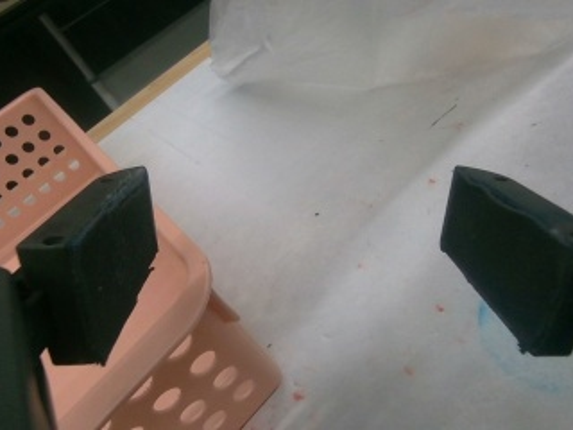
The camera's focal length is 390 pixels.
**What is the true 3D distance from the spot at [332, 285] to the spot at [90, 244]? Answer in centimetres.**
around 13.3 centimetres

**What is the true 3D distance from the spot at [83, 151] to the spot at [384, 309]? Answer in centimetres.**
around 27.5 centimetres

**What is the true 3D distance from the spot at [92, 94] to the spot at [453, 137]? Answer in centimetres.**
around 161.5 centimetres

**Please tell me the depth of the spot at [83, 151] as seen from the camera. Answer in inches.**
around 12.6 inches

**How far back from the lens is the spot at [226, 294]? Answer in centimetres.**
around 20.8 centimetres

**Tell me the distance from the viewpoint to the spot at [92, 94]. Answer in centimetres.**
around 151.6 centimetres

